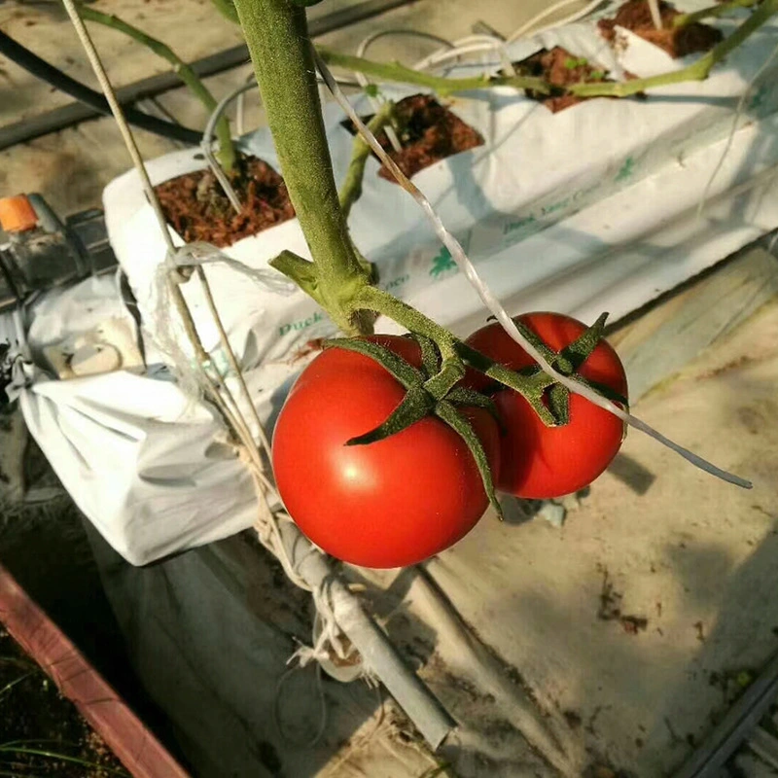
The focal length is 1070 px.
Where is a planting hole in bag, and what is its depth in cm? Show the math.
Location: (424, 135)
Endpoints: (352, 134), (476, 129)
Apparent size = sqrt((476 - 352)^2 + (134 - 129)^2) = 124 px
Actual size: about 8.1 cm
Distance from the camera = focal length * actual size / apparent size = 1070 * 8.1 / 124 = 69.9 cm
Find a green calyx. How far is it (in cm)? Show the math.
Location: (426, 399)
Endpoints: (335, 338), (500, 508)
Apparent size = sqrt((500 - 335)^2 + (508 - 338)^2) = 237 px
Actual size: about 7.3 cm
Distance from the camera = focal length * actual size / apparent size = 1070 * 7.3 / 237 = 33.0 cm
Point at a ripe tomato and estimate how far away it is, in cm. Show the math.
Location: (375, 476)
Endpoints: (294, 386), (455, 542)
Apparent size = sqrt((455 - 294)^2 + (542 - 386)^2) = 224 px
Actual size: about 7.1 cm
Distance from the camera = focal length * actual size / apparent size = 1070 * 7.1 / 224 = 33.9 cm
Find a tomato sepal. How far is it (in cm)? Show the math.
Location: (473, 446)
Endpoints: (444, 400), (503, 517)
Apparent size = sqrt((503 - 444)^2 + (517 - 400)^2) = 131 px
Actual size: about 4.0 cm
Distance from the camera = focal length * actual size / apparent size = 1070 * 4.0 / 131 = 32.7 cm
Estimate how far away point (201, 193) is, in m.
0.660
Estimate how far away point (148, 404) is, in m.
0.656
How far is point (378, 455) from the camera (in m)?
0.333
